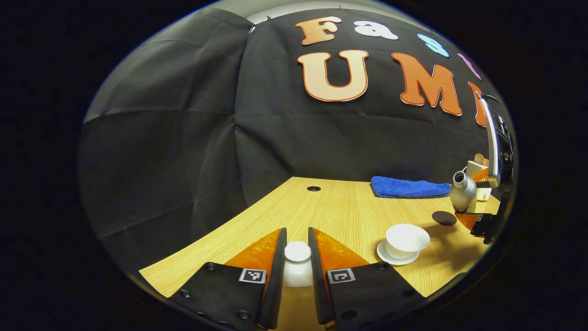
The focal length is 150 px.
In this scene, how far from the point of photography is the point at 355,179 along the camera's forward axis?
63.6cm

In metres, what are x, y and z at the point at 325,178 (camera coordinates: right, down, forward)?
(0.144, 0.051, 0.678)

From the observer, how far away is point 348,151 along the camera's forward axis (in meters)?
0.604

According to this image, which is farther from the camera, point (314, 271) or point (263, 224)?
point (263, 224)

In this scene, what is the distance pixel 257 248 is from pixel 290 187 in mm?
512

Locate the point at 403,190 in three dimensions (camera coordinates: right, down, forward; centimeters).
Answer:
(42.3, 9.5, 45.3)

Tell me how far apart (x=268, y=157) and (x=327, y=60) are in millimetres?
610

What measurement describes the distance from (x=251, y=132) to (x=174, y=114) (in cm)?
37.3

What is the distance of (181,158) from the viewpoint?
1.263ft

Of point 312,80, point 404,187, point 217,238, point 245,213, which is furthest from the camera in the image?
point 312,80

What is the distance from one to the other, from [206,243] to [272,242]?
0.696 feet

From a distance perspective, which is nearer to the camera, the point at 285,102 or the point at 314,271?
the point at 314,271

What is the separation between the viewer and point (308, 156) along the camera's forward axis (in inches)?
26.12

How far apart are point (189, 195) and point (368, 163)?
0.731 metres

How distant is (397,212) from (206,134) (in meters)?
0.730

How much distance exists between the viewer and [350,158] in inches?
24.05

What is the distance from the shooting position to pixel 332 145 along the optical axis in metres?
0.617

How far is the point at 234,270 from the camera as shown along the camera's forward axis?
0.060 metres

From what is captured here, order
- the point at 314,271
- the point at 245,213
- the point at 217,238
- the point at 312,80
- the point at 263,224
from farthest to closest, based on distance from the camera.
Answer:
the point at 312,80 > the point at 245,213 > the point at 263,224 > the point at 217,238 > the point at 314,271

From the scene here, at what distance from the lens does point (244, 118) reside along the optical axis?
0.632 metres

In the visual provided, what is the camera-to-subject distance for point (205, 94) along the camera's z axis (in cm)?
43.0

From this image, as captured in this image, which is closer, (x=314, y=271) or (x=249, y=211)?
(x=314, y=271)

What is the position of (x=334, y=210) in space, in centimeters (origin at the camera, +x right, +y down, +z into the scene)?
(12.0, 14.2, 41.3)
